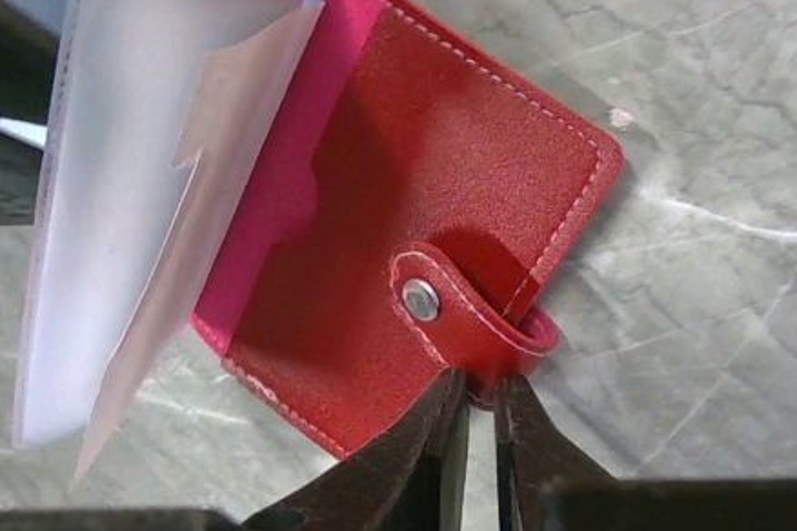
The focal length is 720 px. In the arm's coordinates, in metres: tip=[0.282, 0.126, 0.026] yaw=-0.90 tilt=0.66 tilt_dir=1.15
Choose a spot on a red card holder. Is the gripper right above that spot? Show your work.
Red card holder: at (424, 188)
Where the gripper would land: (504, 365)
Gap right in the picture ≈ -0.021 m
Gap up in the picture ≈ 0.037 m
Picture right, in the arm's axes = (cos(yaw), sin(yaw)) = (cos(-0.90), sin(-0.90)) = (0.622, -0.783)
Picture up, in the arm's axes = (-sin(yaw), cos(yaw)) = (0.783, 0.622)
Move = gap right × picture right + gap up × picture up = -0.021 × (0.622, -0.783) + 0.037 × (0.783, 0.622) = (0.016, 0.039) m
Goal = tip + move = (0.282, 0.126) + (0.016, 0.039) = (0.298, 0.165) m
Distance to move = √(0.016² + 0.039²) = 0.042 m
Lined up (within 0.02 m)? 0.042 ≥ 0.02, so no
